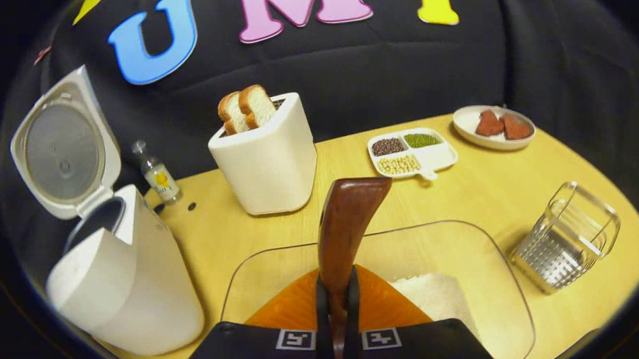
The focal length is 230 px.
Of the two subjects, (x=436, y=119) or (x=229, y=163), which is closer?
(x=229, y=163)

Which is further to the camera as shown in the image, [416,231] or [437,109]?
[437,109]

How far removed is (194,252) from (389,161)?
39.7cm

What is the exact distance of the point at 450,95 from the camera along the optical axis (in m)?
0.61

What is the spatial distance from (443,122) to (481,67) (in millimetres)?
377

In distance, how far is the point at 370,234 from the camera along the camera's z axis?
0.941 feet

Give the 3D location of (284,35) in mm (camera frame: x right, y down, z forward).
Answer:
(-98, -414, 465)

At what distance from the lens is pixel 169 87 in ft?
1.62

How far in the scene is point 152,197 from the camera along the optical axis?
564mm

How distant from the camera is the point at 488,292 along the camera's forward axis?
0.522ft

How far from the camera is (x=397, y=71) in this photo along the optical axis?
55.2 cm

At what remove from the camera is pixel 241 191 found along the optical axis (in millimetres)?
352

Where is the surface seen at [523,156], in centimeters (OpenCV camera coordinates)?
(38.8, -4.4, 30.0)

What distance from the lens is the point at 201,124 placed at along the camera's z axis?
584 millimetres

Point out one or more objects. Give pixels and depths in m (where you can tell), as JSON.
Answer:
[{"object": "small bottle", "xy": [156, 173], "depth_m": 0.445}, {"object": "wooden table", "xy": [519, 178], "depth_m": 0.267}, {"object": "open cooker", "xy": [122, 285]}, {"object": "glass tray", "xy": [491, 277]}, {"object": "white toaster", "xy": [264, 154], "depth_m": 0.308}, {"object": "wire chopstick holder", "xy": [565, 235]}]

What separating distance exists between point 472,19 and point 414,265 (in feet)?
2.74

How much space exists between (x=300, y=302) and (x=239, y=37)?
24.76 inches
